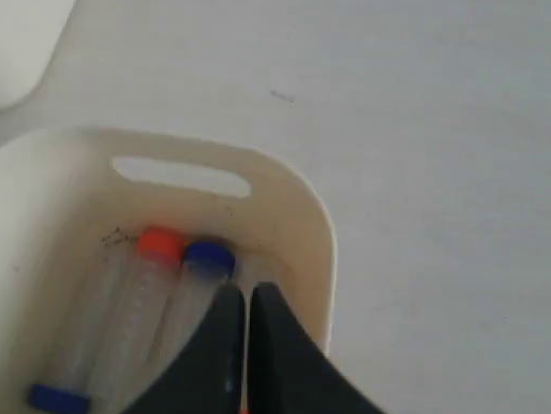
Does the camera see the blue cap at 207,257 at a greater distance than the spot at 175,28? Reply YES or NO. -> NO
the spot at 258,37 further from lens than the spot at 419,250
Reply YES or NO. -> YES
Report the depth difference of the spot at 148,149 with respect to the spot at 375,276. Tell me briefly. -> Around -98mm, I think.
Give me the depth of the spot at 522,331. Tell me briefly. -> About 342mm.
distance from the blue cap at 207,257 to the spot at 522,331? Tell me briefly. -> approx 202mm
